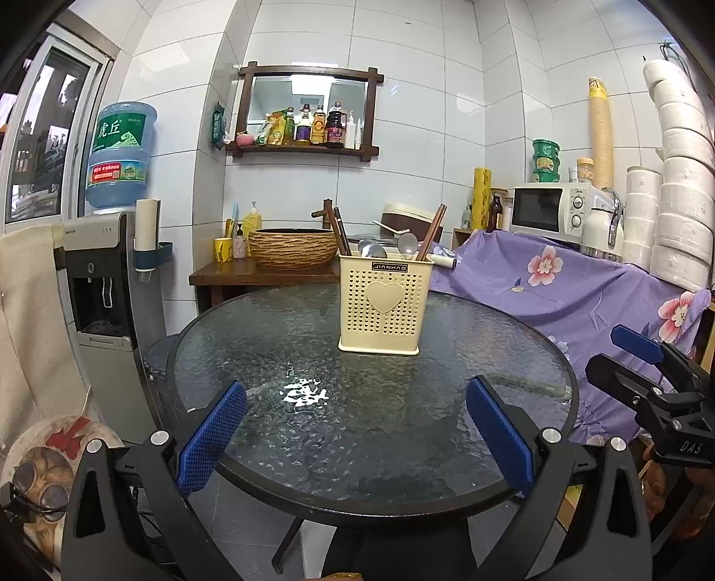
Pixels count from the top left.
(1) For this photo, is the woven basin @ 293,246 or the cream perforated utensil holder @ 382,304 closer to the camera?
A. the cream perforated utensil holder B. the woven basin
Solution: A.
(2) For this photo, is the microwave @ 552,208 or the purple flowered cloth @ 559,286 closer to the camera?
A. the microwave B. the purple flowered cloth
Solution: B.
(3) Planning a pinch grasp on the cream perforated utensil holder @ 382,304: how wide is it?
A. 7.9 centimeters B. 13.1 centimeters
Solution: B.
